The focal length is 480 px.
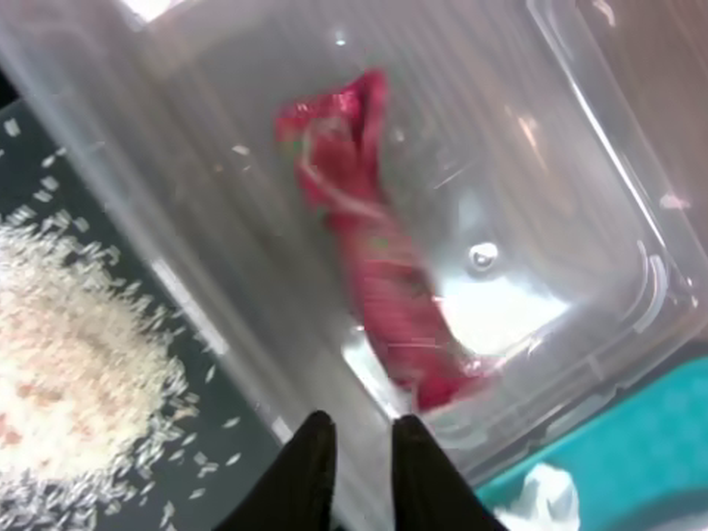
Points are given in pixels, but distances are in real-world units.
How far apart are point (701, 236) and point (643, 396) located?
0.286ft

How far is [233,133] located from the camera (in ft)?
0.712

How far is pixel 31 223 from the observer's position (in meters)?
0.217

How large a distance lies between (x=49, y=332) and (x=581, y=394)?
0.254 metres

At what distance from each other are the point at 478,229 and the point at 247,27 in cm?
14.0

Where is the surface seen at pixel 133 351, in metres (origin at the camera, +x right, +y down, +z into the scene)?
(-0.102, 0.040, 0.223)

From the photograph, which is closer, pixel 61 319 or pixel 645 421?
pixel 61 319

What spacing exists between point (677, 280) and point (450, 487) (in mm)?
227

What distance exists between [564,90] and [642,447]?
18.6 centimetres

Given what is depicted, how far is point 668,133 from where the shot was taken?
23.4 centimetres

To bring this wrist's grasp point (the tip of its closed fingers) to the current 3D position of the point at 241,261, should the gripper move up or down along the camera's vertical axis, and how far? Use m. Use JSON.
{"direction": "up", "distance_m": 0.036}

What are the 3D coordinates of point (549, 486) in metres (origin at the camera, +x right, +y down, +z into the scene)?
(0.098, 0.110, 0.236)

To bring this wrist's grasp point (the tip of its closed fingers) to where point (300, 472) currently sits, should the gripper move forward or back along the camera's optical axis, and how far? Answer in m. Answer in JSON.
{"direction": "back", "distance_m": 0.027}

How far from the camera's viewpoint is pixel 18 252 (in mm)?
217

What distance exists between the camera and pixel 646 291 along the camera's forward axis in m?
0.234

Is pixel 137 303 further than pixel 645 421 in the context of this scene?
No

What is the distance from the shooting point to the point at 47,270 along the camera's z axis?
0.218m

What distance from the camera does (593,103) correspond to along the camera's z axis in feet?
0.732

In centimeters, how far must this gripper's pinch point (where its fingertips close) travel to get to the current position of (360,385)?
13.8

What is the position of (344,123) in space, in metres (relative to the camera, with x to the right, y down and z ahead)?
(-0.004, -0.063, 0.211)

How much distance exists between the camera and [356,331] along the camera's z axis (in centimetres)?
22.9

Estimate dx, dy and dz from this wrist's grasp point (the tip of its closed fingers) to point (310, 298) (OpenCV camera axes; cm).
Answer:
(-2.2, -1.8, 13.0)

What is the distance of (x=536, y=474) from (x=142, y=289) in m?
0.208

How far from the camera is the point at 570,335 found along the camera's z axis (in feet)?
0.775

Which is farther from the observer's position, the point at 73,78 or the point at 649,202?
the point at 649,202
